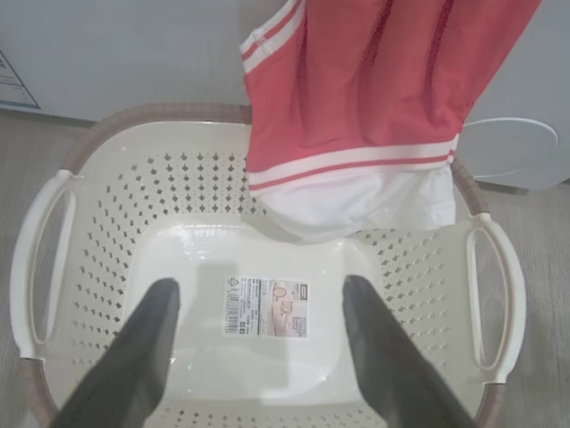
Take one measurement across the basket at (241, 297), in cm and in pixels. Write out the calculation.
Real span: about 31.9 cm
Opposite edges: (11, 279), (524, 321)
Apparent span = sqrt((524 - 11)^2 + (321 - 279)^2) = 515 px
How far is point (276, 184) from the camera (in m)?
0.30
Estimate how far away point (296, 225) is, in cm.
33.4
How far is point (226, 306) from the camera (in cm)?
41.9
